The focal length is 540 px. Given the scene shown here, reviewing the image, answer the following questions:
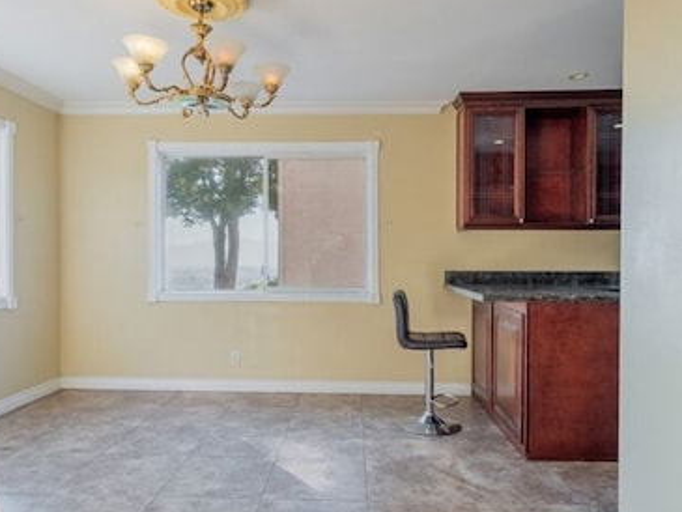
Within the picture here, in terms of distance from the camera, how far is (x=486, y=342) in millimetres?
4162

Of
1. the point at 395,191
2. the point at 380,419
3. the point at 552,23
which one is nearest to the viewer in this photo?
the point at 552,23

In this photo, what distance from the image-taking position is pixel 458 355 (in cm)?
470

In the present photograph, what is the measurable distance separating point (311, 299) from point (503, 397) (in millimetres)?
1848

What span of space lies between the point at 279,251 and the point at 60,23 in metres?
2.40

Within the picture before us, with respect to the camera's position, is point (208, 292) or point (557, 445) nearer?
point (557, 445)

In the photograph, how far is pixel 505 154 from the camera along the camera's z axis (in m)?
4.51

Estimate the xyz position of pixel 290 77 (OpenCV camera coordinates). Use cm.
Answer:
(-38, -132, 403)

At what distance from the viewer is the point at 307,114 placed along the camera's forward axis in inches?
188

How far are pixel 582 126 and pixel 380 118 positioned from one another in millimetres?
1666

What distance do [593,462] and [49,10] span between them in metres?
4.01

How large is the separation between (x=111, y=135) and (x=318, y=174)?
1892 millimetres

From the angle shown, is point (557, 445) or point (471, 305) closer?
point (557, 445)

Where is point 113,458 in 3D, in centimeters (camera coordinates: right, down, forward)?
(-137, 122, 316)

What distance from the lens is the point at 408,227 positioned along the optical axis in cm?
473

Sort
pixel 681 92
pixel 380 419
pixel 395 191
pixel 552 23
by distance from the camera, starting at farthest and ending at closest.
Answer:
pixel 395 191 > pixel 380 419 > pixel 552 23 > pixel 681 92

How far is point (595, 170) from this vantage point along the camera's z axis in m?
4.42

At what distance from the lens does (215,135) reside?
15.7ft

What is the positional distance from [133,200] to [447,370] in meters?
3.18

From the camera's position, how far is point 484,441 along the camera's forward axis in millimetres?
3517

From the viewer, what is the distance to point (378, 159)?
4.75 metres

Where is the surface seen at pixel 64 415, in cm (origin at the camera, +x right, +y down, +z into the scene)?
(-211, 122, 402)

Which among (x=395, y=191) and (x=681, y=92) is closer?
(x=681, y=92)
